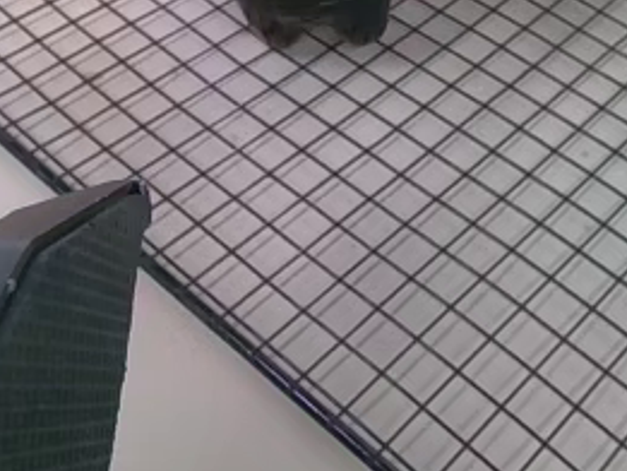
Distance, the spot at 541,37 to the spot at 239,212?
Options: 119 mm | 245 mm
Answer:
119 mm
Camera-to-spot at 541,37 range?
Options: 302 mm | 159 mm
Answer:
302 mm
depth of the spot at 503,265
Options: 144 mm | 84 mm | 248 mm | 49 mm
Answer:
248 mm
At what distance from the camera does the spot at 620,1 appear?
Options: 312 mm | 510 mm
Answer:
312 mm
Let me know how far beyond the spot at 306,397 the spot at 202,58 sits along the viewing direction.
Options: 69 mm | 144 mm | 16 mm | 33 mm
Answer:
69 mm
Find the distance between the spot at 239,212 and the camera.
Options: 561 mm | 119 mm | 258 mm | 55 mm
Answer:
258 mm
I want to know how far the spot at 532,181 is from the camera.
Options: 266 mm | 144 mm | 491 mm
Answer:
266 mm
